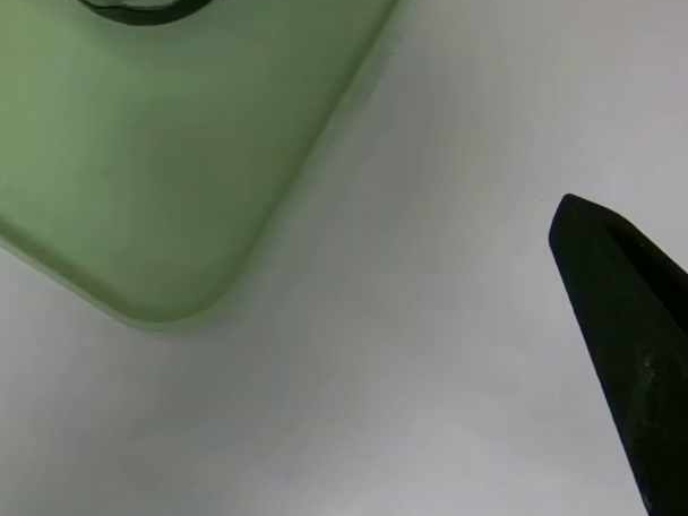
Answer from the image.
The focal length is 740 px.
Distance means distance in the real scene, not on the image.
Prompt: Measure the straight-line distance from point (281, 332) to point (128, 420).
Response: 67 millimetres

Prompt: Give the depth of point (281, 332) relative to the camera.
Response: 270 millimetres

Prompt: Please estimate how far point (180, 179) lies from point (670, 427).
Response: 208 millimetres

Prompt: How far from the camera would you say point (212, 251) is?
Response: 270 millimetres

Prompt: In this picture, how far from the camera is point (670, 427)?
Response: 95 millimetres

